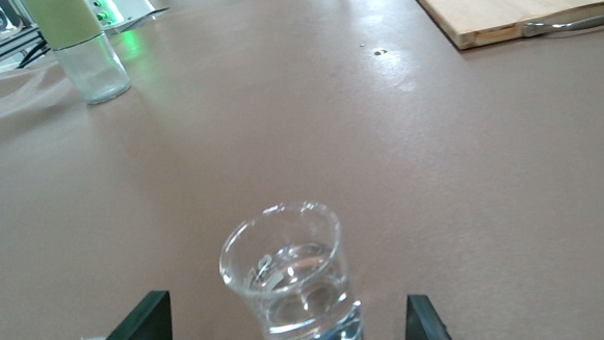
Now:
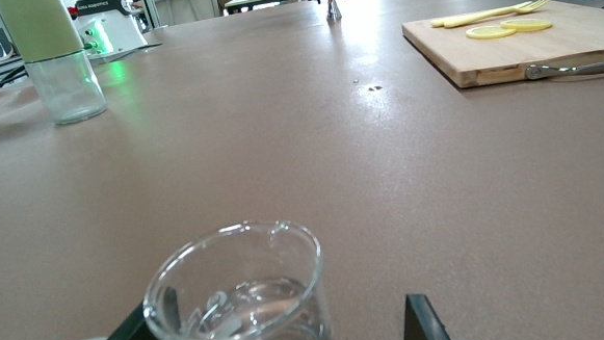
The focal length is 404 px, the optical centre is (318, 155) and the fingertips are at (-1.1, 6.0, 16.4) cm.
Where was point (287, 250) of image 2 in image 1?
[314, 222]
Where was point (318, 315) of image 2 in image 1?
[340, 268]
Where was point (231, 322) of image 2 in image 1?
[276, 275]
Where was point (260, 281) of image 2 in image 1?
[295, 244]
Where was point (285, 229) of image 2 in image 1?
[311, 208]
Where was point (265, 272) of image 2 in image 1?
[299, 239]
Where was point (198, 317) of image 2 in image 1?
[253, 274]
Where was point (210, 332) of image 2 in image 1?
[262, 283]
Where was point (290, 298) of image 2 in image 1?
[319, 255]
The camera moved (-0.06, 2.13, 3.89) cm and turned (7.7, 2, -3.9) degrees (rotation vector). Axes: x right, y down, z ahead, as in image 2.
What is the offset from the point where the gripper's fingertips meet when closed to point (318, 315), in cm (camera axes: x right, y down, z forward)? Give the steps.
In image 1: (340, 268)
Lens distortion: small, but the point shifts too little to triangulate reliably
Estimated depth ≈ 14.9 cm
Right of the camera = (x − centre x) × depth ÷ focal length = (318 − 318) × 14.9 ÷ 404 = 0.0 cm
Down from the camera = (y − centre y) × depth ÷ focal length = (315 − 155) × 14.9 ÷ 404 = 5.9 cm
From the fingertips = (right, down, depth) − fingertips = (0.0, 5.9, 14.9) − (-1.1, 6.0, 16.4) = (1.1, -0.1, -1.5) cm
Is that point where the fingertips would close? yes
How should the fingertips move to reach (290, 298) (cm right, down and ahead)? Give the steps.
In image 1: (319, 255)
Lens distortion: small
With the camera's turn undone = (319, 255) rotated by (-7.7, -2, 3.9) degrees = (296, 314)
Disparity in y = 314 − 298 = 16 px
Pixels from centre = 314 − 155 = 159 px
Depth = (focal length × move down − pixels from centre × move ahead) ÷ disparity = (404 × 2.13 − 159 × 3.89) ÷ 16 = (860.52 − 618.51) ÷ 16 = 242.01 ÷ 16 = 15.1 cm
Right of the camera = (x − centre x) × depth ÷ focal length = (290 − 318) × 15.1 ÷ 404 = -1.0 cm
Down from the camera = (y − centre y) × depth ÷ focal length = (298 − 155) × 15.1 ÷ 404 = 5.3 cm
From the fingertips = (right, down, depth) − fingertips = (-1.0, 5.3, 15.1) − (-1.1, 6.0, 16.4) = (0.1, -0.7, -1.3) cm
Is that point where the fingertips would close? yes
